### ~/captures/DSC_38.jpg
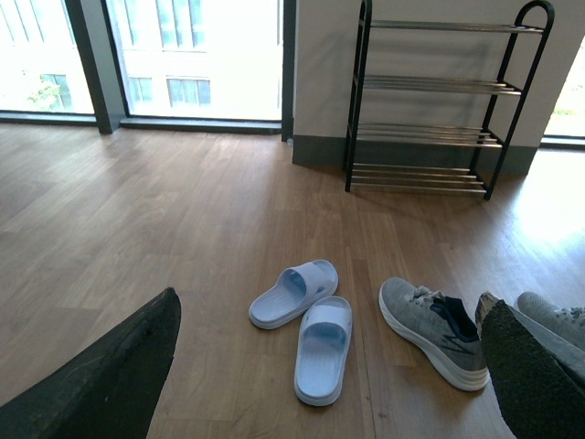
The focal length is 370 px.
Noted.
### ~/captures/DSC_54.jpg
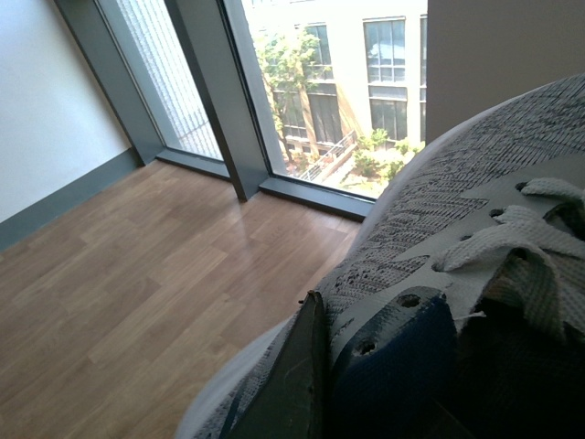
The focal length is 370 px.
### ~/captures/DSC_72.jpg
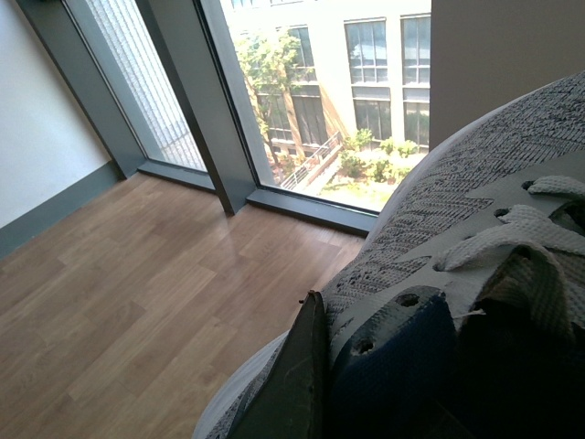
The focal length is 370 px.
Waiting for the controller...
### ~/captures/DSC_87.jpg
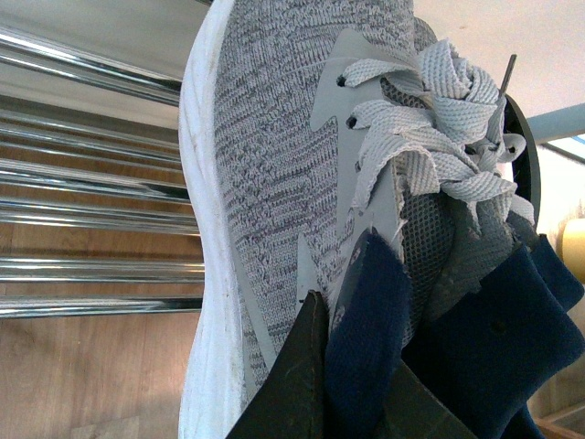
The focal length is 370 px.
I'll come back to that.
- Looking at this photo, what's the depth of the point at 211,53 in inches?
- 5.4 in
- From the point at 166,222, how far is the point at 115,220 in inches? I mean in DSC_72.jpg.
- 12.3 in
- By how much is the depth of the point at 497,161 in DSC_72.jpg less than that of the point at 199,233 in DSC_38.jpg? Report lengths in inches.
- 34.9 in
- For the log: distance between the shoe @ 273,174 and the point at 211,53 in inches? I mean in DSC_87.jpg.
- 2.4 in
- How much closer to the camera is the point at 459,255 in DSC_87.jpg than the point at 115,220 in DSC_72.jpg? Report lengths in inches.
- 63.4 in
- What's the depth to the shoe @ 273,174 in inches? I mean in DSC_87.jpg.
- 4.5 in
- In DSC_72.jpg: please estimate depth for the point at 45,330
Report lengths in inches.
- 47.6 in
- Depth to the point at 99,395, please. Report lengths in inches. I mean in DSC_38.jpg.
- 2.6 in
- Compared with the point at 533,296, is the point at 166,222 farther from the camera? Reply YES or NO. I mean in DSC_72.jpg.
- YES
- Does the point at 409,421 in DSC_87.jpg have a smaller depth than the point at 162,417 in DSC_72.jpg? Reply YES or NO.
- YES
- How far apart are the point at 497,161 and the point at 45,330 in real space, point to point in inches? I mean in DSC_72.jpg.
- 57.3 in
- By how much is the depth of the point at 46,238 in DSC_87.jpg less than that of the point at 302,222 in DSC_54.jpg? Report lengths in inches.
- 30.8 in
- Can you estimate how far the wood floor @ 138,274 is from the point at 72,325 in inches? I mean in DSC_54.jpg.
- 10.3 in
